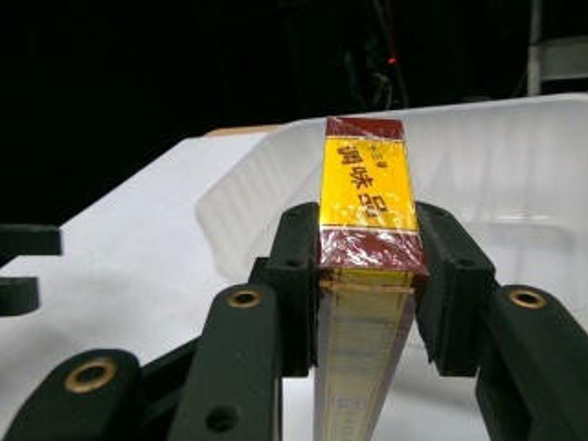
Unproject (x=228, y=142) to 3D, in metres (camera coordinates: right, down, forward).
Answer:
(-0.099, -0.121, 0.631)

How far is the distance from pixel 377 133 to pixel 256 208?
18.8 centimetres

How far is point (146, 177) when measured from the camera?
2.012 ft

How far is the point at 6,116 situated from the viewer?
103.2cm

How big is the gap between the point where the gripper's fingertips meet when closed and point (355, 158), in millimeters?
24

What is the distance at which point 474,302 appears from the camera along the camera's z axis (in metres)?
0.073

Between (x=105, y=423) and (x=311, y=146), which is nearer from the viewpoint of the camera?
(x=105, y=423)

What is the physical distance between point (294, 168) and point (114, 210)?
312 millimetres

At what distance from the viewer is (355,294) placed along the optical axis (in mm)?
84

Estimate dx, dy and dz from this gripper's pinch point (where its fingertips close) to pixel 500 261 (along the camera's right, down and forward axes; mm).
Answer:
(121, 22, 147)

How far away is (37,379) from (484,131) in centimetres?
37.4

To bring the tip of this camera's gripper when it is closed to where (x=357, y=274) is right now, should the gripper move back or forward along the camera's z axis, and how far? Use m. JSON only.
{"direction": "back", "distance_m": 0.030}

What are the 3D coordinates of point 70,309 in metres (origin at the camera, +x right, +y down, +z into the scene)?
(-0.203, 0.082, 0.383)

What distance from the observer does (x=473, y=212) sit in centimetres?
29.5

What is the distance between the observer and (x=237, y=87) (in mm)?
1526

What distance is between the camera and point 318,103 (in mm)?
1557

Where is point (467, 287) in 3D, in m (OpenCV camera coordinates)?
(0.033, 0.013, 0.072)

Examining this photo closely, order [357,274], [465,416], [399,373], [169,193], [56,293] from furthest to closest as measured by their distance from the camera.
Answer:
[169,193] > [56,293] > [399,373] > [465,416] > [357,274]

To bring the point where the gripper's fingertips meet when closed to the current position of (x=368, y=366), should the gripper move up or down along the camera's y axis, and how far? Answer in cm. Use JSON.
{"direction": "down", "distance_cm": 3.1}

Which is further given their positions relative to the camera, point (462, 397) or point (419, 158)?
point (419, 158)

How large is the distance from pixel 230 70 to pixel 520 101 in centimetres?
138.0

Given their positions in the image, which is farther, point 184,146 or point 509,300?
point 184,146

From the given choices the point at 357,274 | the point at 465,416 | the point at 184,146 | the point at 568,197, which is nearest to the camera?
the point at 357,274

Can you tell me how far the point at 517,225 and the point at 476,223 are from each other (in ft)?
0.092

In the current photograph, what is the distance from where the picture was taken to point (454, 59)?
173.8 centimetres

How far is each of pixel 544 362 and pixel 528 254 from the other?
0.238 metres

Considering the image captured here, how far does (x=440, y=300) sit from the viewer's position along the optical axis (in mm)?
76
